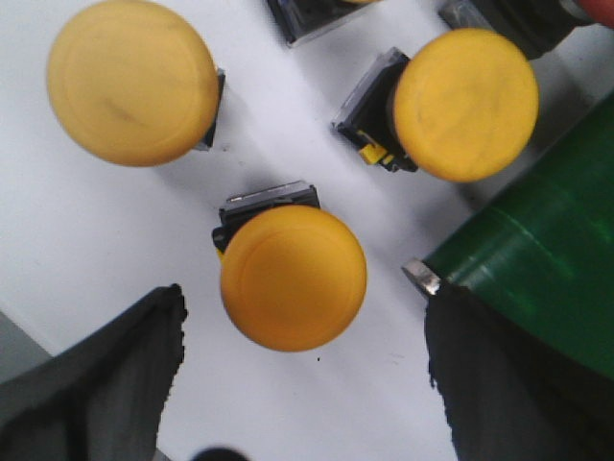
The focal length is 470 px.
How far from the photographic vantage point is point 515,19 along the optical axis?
15.7 cm

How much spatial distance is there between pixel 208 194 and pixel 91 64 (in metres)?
0.085

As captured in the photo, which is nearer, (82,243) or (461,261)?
(461,261)

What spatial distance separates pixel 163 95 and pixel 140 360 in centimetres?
5.8

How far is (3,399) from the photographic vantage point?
0.066 metres

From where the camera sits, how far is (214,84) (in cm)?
11.3

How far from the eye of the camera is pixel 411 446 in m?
0.219

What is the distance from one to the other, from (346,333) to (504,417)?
0.405 feet

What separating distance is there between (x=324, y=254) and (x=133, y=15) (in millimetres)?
71

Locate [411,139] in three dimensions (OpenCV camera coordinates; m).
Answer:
(0.026, -0.017, 0.119)

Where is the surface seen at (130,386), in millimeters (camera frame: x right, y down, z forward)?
(-33, 34, 90)

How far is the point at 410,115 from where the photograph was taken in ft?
0.384

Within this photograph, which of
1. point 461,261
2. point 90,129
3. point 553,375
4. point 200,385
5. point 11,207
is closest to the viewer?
point 553,375

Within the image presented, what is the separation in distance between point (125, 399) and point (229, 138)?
0.115 metres

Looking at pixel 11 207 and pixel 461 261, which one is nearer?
pixel 461 261

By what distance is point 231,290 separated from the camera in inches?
4.62

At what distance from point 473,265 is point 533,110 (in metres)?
0.044

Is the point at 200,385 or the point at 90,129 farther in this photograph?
the point at 200,385

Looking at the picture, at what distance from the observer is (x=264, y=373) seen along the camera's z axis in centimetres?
20.1

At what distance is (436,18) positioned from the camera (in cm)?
18.9

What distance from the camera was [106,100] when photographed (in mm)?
107

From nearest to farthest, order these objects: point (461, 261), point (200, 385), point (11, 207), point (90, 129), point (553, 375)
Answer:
1. point (553, 375)
2. point (90, 129)
3. point (461, 261)
4. point (11, 207)
5. point (200, 385)

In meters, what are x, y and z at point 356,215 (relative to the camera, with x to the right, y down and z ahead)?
(0.020, 0.003, 0.196)
